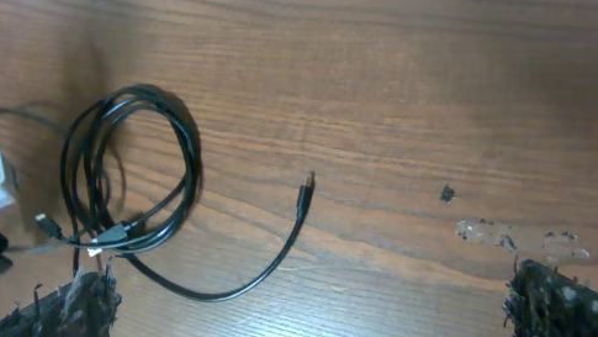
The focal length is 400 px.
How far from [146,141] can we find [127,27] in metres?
0.129

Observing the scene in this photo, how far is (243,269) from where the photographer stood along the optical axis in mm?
330

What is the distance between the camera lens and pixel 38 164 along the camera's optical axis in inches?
16.49

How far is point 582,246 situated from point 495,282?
0.060 meters

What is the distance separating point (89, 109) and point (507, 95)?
0.385m

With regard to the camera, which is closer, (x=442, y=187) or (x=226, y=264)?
(x=442, y=187)

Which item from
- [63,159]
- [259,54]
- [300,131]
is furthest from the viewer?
[63,159]

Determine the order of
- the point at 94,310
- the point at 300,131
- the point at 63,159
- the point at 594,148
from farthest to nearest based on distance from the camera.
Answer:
the point at 63,159
the point at 300,131
the point at 594,148
the point at 94,310

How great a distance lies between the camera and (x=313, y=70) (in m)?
0.341

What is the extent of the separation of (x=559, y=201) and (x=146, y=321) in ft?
1.114

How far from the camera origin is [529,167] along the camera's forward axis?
0.279 meters

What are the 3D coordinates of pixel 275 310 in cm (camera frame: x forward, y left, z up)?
(31.7, 1.8, -11.2)

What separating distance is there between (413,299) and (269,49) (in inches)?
9.38

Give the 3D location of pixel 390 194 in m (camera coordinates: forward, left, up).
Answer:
(0.305, -0.069, -0.020)

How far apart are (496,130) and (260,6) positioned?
230 millimetres

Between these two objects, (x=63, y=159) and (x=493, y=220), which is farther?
(x=63, y=159)

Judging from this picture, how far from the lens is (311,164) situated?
328 millimetres

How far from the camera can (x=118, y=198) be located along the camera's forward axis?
380 mm

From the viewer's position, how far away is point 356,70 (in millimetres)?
329

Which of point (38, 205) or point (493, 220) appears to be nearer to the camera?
point (493, 220)

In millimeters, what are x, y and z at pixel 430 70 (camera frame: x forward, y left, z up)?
(311, -103, 76)

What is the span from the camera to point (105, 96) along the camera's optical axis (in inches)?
16.01

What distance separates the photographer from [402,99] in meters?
0.314
